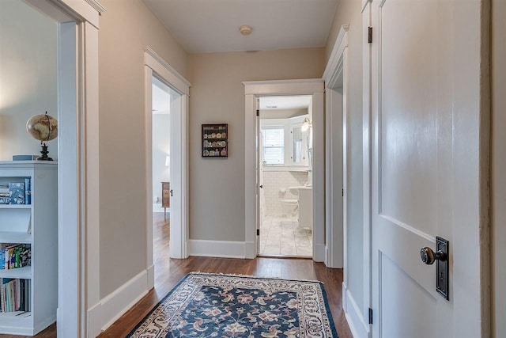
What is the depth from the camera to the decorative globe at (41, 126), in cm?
189.0
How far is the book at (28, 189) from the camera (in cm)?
176.4
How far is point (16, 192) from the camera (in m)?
1.766
